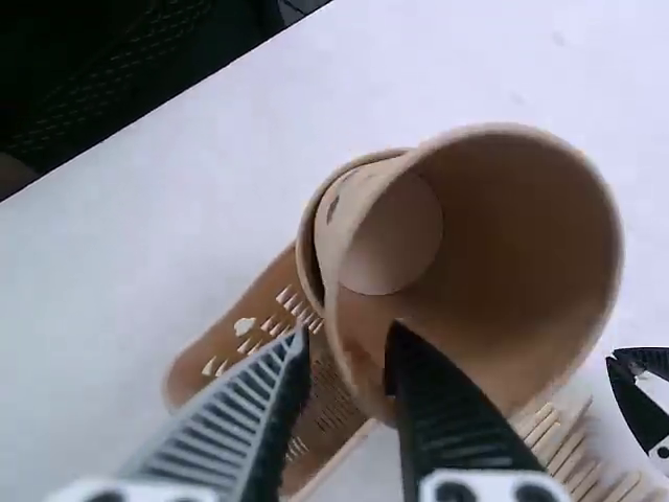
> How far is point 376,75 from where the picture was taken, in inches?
approx. 14.7 in
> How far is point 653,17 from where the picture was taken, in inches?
approx. 14.3 in
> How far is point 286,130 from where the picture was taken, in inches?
approx. 14.6 in
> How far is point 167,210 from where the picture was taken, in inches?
approx. 14.3 in
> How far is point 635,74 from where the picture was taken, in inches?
approx. 14.0 in
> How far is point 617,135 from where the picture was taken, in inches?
approx. 13.7 in
